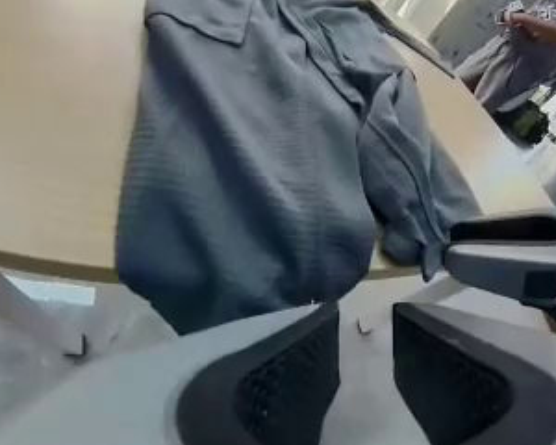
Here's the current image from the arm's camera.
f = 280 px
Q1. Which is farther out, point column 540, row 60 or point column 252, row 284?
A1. point column 540, row 60

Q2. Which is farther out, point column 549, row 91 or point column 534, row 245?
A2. point column 549, row 91

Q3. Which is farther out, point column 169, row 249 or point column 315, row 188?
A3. point column 315, row 188

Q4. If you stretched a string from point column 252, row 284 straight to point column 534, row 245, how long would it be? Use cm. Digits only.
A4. 17

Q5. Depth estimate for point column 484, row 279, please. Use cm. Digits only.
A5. 15

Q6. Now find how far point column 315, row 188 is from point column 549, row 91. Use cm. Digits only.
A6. 450

